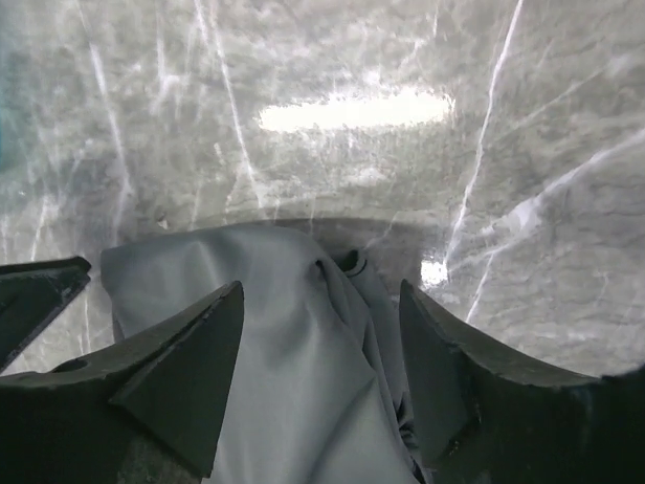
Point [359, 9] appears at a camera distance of 190 mm.
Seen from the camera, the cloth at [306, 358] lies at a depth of 209 mm.
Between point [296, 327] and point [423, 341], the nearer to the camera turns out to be point [423, 341].
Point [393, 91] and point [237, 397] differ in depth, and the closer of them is point [393, 91].
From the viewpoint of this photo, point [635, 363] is 176 mm away.
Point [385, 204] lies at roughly 211 mm from the camera.
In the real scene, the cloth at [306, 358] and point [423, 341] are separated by 113 mm, point to point.
